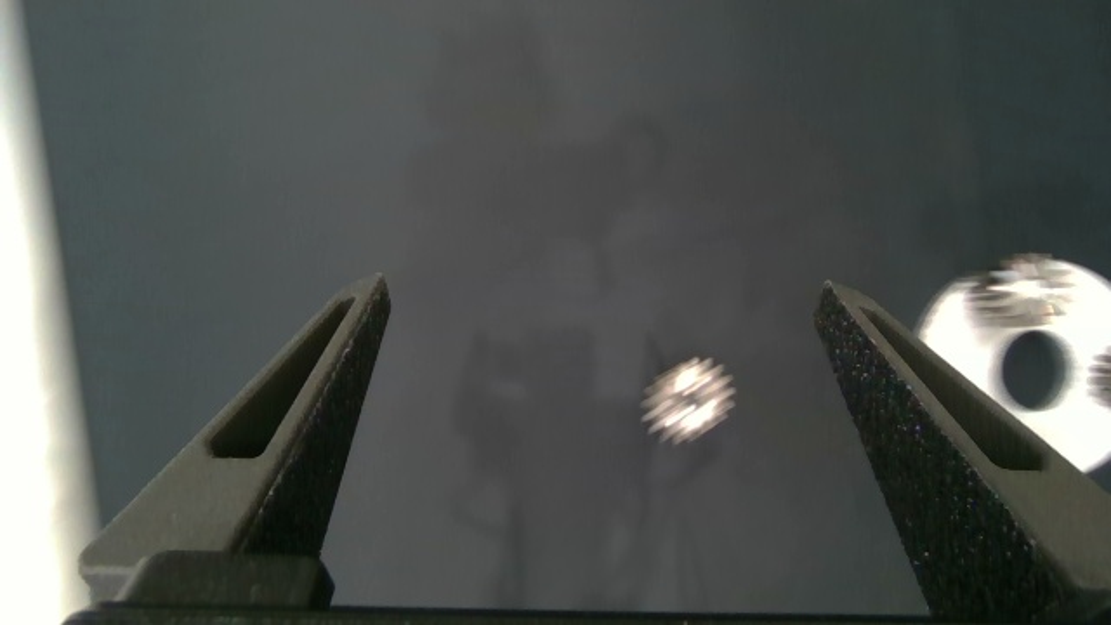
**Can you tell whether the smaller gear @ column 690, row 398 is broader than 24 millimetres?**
Yes.

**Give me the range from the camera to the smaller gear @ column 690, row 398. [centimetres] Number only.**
34.6

